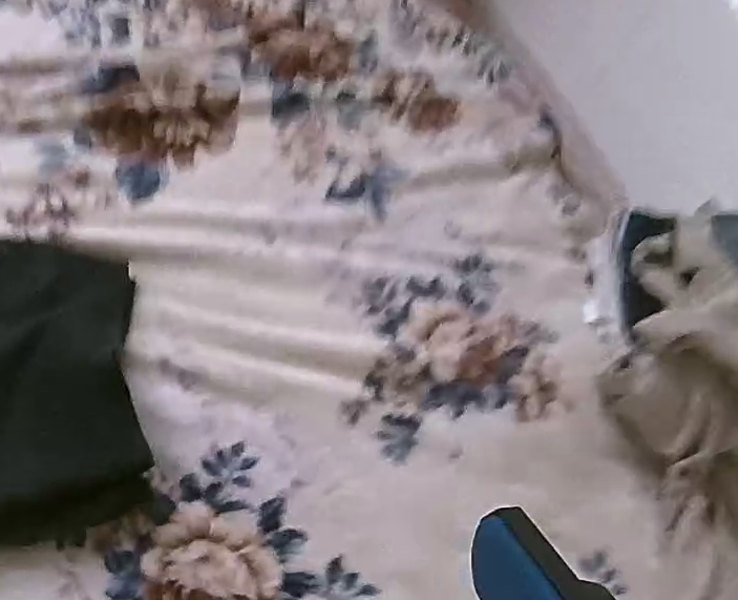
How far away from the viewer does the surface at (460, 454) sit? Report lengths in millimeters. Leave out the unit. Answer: 505
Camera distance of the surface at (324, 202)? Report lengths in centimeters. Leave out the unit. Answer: 59.8
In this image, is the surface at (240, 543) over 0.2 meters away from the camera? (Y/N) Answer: Y
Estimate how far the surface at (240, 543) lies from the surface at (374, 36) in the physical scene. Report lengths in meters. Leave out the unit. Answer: 0.656
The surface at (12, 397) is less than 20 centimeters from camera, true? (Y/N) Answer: N
